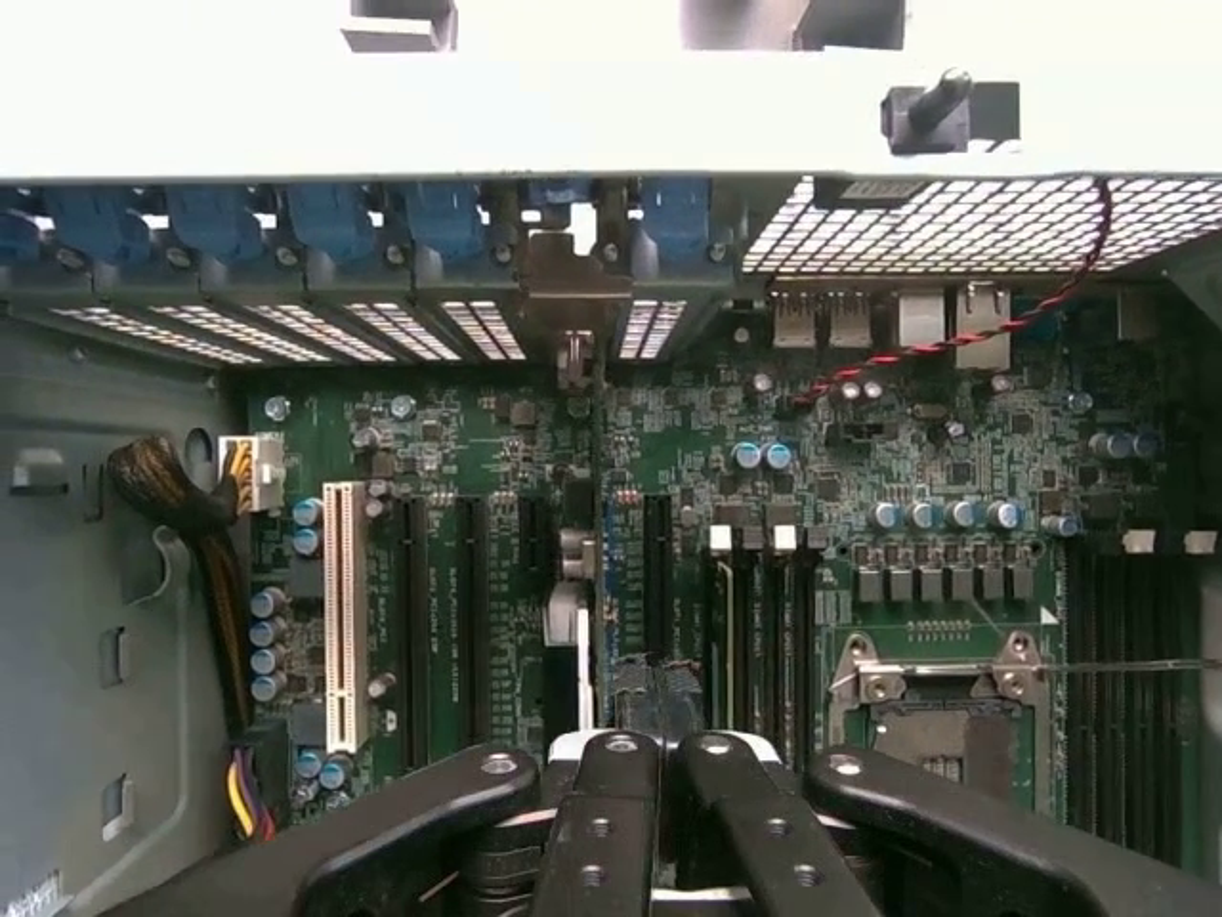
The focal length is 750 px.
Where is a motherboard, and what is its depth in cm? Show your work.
Position in the image: (884, 564)
Endpoints: (252, 577), (1175, 577)
Size in pixels = 1175 - 252 = 923 px
Real size: about 31.3 cm
Depth = focal length * real size / size in pixels = 750 * 31.3 / 923 = 25.4 cm
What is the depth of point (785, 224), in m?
0.174
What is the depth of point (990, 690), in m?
0.253
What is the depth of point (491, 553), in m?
0.251
